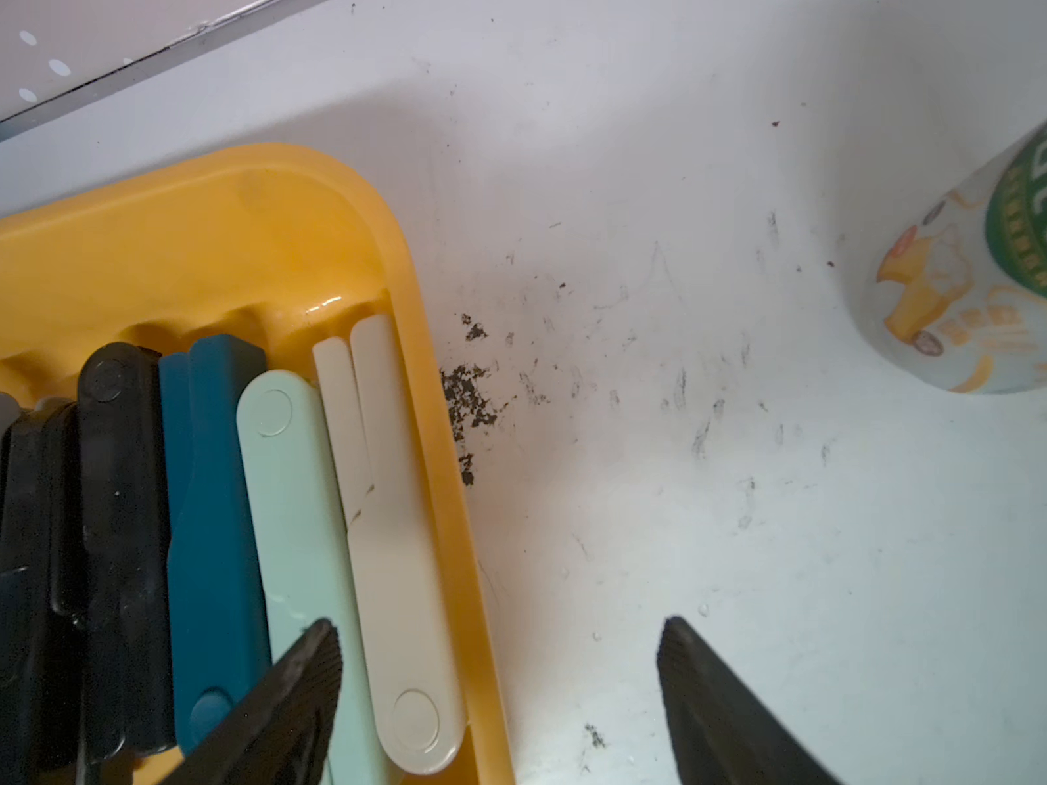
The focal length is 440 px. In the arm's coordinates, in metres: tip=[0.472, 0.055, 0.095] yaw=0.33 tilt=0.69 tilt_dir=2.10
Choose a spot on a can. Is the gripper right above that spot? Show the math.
Can: pixel (1019, 238)
Going straight down, the gripper lands at: (535, 574)
Error right in the picture ≈ 0.125 m
Error up in the picture ≈ 0.088 m
Picture right, in the arm's axes = (cos(yaw), sin(yaw)) = (cos(0.33), sin(0.33)) = (0.946, 0.324)
Picture up, in the arm's axes = (-sin(yaw), cos(yaw)) = (-0.324, 0.946)
Move = error right × picture right + error up × picture up = 0.125 × (0.946, 0.324) + 0.088 × (-0.324, 0.946) = (0.090, 0.124) m
Goal = tip + move = (0.472, 0.055) + (0.090, 0.124) = (0.562, 0.179) m
Distance to move = √(0.090² + 0.124²) = 0.153 m
Lined up (within 0.02 m)? 0.153 ≥ 0.02, so no
